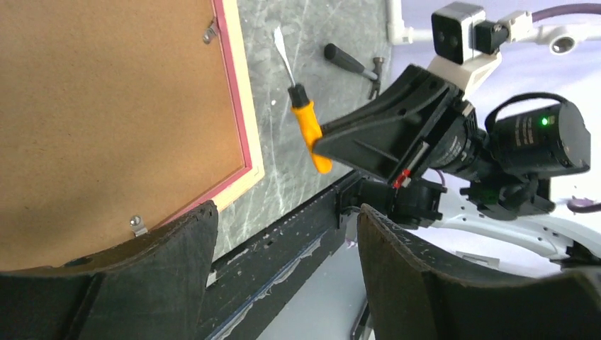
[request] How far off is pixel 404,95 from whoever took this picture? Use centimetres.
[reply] 27.1 cm
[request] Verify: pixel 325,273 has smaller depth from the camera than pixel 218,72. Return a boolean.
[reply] false
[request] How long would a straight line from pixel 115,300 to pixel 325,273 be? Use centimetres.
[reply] 48.3 cm
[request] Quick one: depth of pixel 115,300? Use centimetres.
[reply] 6.4 cm
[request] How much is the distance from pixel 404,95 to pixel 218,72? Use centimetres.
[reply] 16.0 cm
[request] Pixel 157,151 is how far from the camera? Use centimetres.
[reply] 19.2 cm
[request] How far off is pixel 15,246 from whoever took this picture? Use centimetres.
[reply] 13.6 cm
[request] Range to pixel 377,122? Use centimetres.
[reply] 25.7 cm
